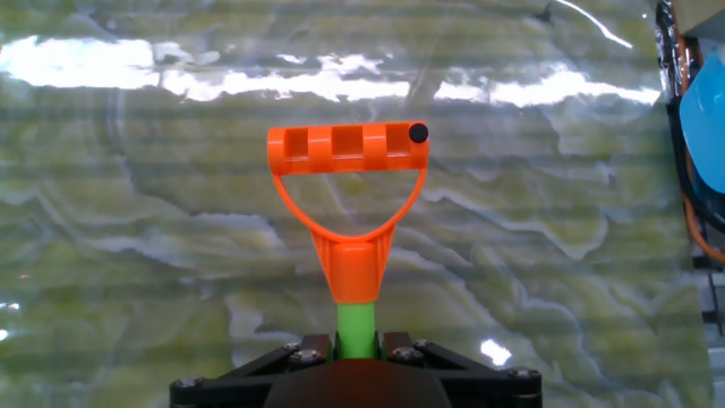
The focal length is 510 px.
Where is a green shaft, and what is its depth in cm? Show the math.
Pixel: (356, 315)
Edge pixels: (338, 331), (374, 330)
Apparent size = sqrt((374 - 338)^2 + (331 - 330)^2) = 36 px
Real size: about 1.1 cm
Distance from the camera = focal length * real size / apparent size = 510 * 1.1 / 36 = 15.6 cm
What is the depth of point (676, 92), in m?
0.41
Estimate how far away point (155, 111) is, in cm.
35.2
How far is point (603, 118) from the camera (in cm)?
39.6
